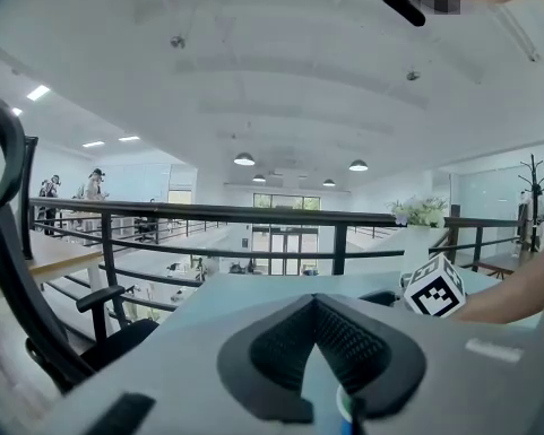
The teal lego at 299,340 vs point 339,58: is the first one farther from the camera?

Teal lego not visible

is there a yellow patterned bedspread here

No

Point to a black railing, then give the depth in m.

284,216, 0.82 meters

